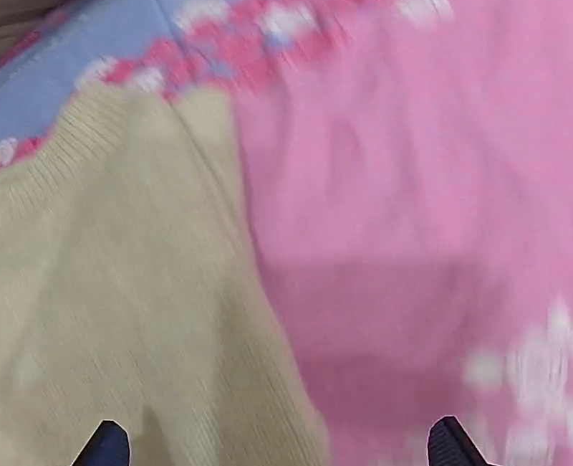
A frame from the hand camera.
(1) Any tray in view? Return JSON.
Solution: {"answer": false}
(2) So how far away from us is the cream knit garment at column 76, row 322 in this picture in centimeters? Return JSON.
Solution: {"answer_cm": 16.8}
